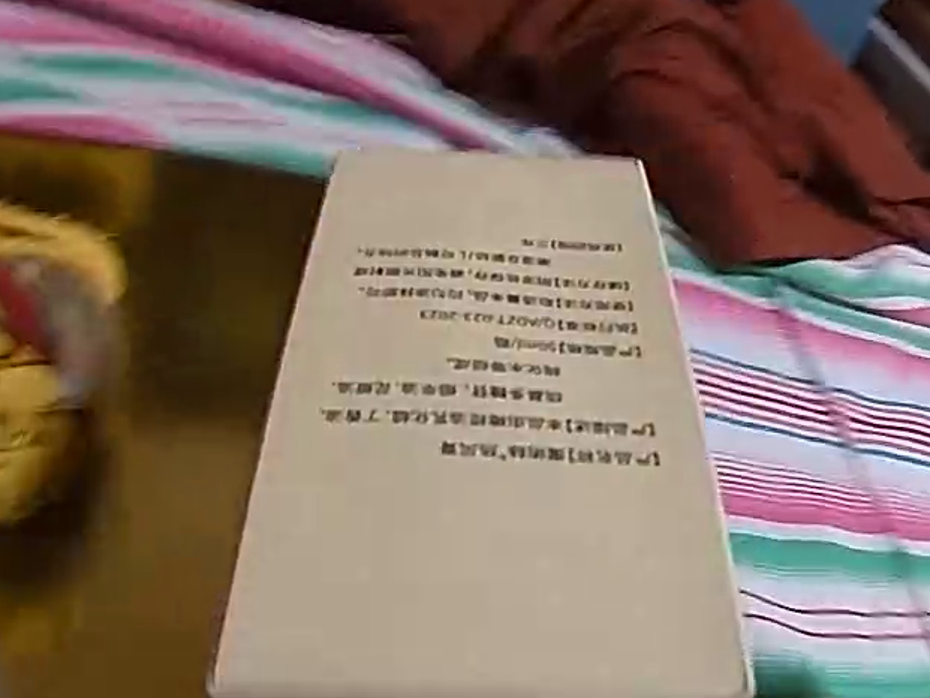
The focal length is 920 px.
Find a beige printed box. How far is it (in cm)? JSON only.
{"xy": [476, 658], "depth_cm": 8.0}
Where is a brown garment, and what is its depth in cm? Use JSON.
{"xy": [769, 150], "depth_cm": 38.7}
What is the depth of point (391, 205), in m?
0.12
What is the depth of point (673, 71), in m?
0.34
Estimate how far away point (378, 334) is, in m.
0.10
